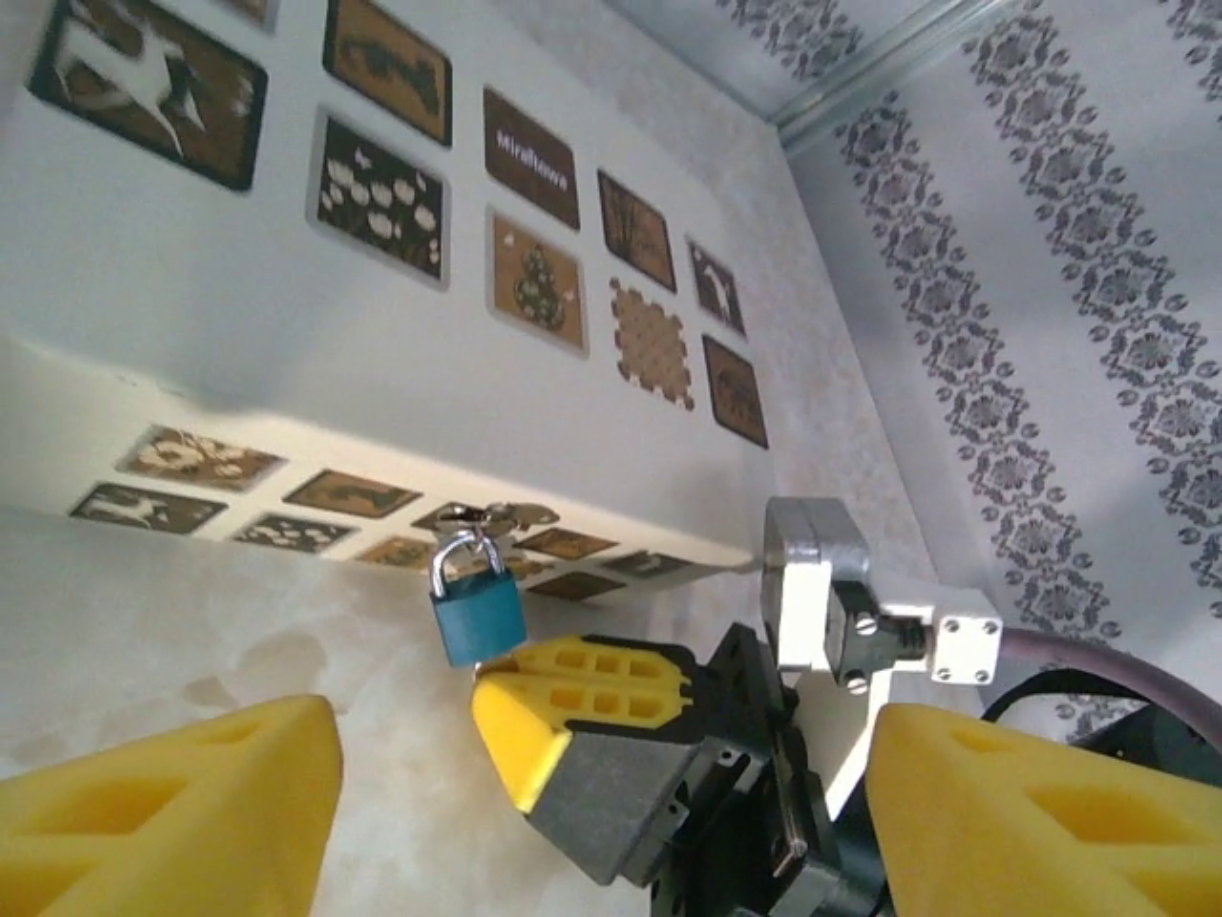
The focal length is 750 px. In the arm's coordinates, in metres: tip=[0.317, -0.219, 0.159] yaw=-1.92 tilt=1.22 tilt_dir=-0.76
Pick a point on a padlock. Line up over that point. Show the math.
Padlock: at (478, 610)
Spot straight below the gripper: (341, 794)
Error right in the image: about 0.051 m
Error up in the image: about 0.059 m
Image right, in the arm's axes = (cos(yaw), sin(yaw)) = (cos(-1.92), sin(-1.92)) = (-0.342, -0.940)
Image up, in the arm's axes = (-sin(yaw), cos(yaw)) = (0.940, -0.342)
Move = error right * image right + error up * image up = 0.051 * (-0.342, -0.940) + 0.059 * (0.940, -0.342) = (0.038, -0.068) m
Goal = tip + move = (0.317, -0.219) + (0.038, -0.068) = (0.355, -0.287) m
Length of the move = sqrt(0.038^2 + (-0.068)^2) = 0.078 m
Lined up already (within 0.02 m)? 0.078 >= 0.02, so no
